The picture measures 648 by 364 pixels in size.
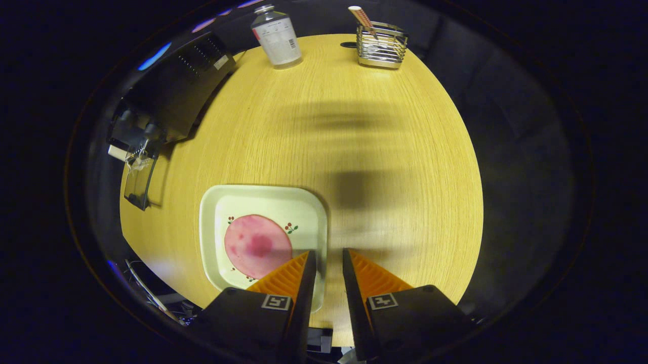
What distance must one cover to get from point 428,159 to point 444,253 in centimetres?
12.4

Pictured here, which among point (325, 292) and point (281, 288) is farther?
point (325, 292)

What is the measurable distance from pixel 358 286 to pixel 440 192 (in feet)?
0.452

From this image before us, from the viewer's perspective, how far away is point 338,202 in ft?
0.532

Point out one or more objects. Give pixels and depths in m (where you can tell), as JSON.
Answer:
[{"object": "pale square plate", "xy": [213, 217], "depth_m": 0.170}, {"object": "toaster oven", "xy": [174, 93]}, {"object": "round wooden table", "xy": [354, 152], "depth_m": 0.168}, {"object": "patterned stick", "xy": [362, 17]}, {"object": "wire holder", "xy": [382, 45]}, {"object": "clear bottle", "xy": [276, 38]}]

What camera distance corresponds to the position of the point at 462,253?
13.5 cm

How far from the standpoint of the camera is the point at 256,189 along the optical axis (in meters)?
0.163

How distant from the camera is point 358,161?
0.166 m

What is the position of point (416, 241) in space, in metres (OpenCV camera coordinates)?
(0.091, 0.063, 0.147)

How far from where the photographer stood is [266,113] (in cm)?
19.0

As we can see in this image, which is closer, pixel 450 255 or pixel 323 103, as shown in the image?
pixel 450 255

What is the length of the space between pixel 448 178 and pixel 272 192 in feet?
0.639

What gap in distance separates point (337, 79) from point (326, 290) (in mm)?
310

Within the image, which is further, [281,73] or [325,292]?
[281,73]

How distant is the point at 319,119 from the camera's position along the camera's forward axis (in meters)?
0.179

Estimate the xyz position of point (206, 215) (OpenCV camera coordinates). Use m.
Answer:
(-0.153, 0.038, 0.163)

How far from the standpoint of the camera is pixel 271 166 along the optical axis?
0.578 feet

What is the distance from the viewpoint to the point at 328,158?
0.170m
